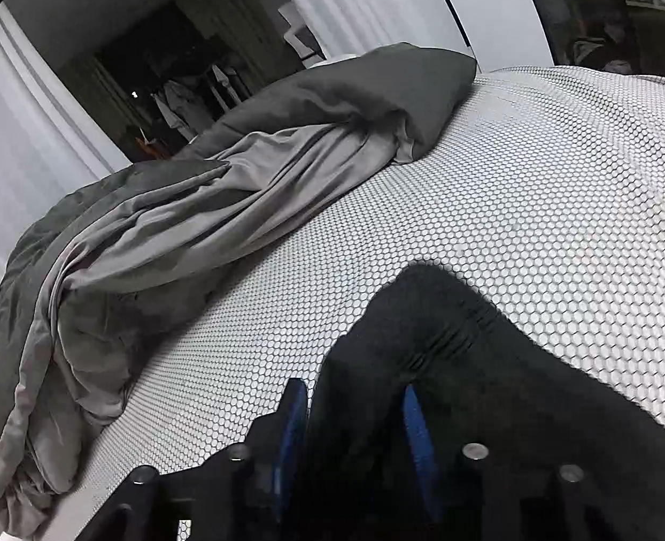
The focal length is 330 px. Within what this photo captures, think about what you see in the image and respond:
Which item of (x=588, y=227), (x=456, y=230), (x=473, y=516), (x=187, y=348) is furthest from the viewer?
(x=187, y=348)

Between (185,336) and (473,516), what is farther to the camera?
(185,336)

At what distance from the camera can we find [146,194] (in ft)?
1.592

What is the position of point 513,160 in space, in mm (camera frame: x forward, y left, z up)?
(418, -267, 173)

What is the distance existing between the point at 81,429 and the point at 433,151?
0.879 metres

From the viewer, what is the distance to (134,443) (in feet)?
1.361

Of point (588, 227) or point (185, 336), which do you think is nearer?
point (588, 227)

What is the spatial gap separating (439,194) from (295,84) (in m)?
0.394

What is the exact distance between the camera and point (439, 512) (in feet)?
0.179

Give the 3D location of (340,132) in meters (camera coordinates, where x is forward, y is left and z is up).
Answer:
(0.614, -0.013, 0.277)

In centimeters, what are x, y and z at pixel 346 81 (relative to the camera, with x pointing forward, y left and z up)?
(56.4, -2.2, 37.3)

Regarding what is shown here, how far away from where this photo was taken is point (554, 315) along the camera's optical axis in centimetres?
23.8

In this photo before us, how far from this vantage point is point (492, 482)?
0.180 ft

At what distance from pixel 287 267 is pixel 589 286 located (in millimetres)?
428

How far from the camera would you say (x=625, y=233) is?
0.238 metres

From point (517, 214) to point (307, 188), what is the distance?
373 millimetres

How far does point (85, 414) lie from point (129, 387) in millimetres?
119

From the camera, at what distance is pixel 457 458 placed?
0.068 meters

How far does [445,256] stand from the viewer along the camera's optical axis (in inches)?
14.23

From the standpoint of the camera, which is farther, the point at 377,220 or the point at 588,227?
the point at 377,220

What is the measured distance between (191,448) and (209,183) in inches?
17.22

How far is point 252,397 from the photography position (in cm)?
34.9

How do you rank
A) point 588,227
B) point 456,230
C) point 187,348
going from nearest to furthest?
point 588,227 → point 456,230 → point 187,348
